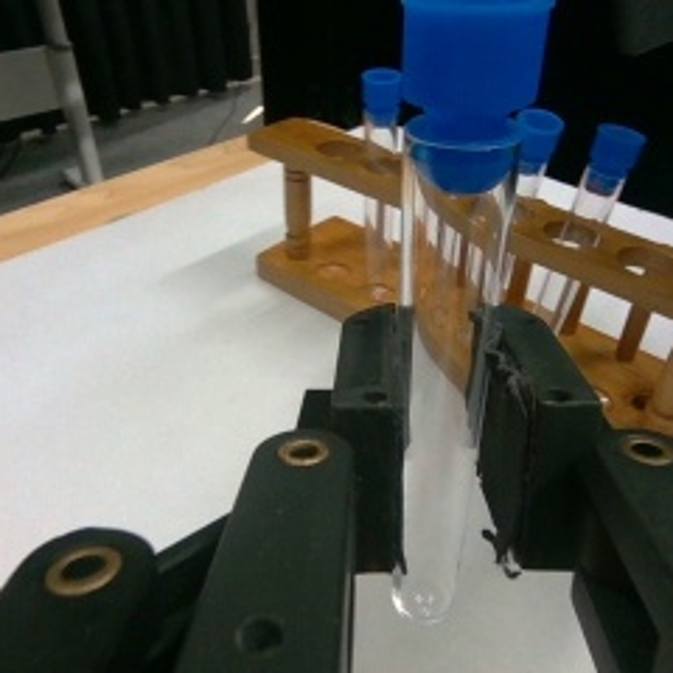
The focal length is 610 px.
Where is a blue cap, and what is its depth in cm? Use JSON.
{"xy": [618, 144], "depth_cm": 21.2}
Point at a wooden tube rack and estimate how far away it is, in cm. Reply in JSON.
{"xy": [660, 396], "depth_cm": 24.2}
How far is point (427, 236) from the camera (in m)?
0.067
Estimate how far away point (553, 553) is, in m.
0.083
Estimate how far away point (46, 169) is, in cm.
183.0
